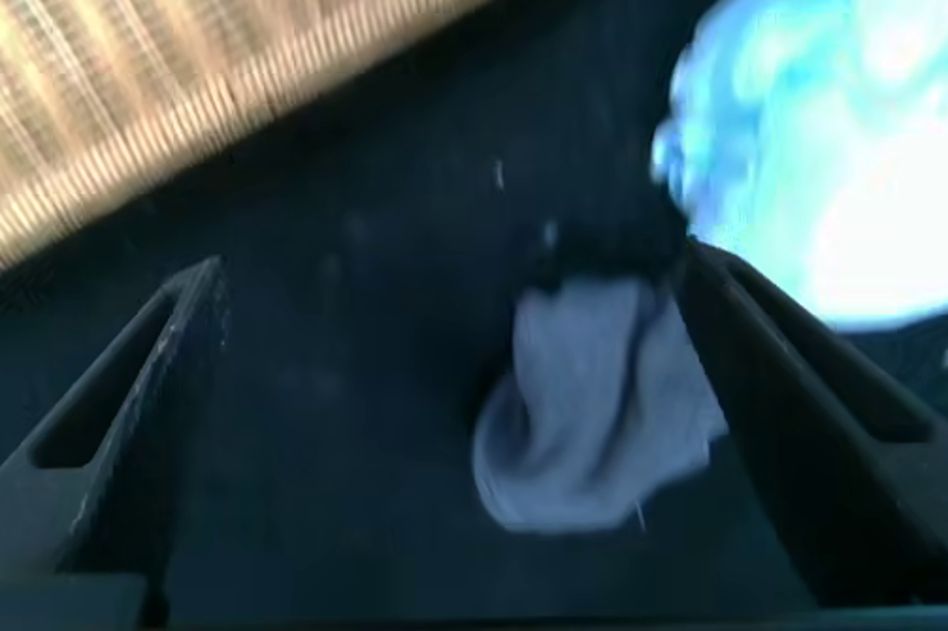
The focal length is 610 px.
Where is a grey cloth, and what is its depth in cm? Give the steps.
Location: (600, 422)
Edges: (560, 290), (618, 524)
Span in the image = √((618 - 560)² + (524 - 290)²) = 241 px
Actual span ≈ 9.2 cm
Depth = focal length × actual span / span in the image = 610 × 9.2 / 241 = 23.3 cm
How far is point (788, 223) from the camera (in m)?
0.210
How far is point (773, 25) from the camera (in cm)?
20.4
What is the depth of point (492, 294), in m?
0.264
